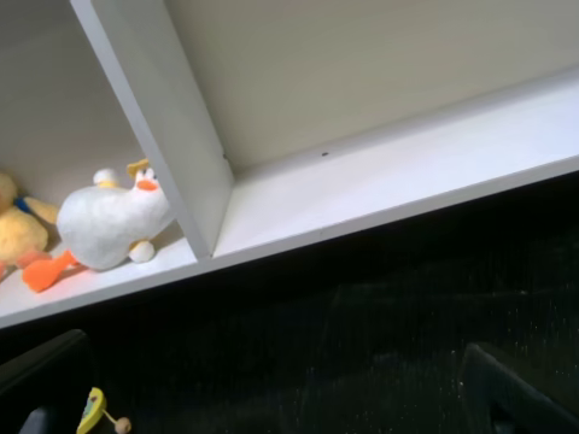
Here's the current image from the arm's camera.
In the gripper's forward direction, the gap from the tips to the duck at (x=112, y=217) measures 194 millimeters.
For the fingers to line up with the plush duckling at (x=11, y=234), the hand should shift 304 millimeters left.
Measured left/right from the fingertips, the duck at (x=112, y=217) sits 153 millimeters left.
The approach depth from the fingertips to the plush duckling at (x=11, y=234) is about 249 millimeters.
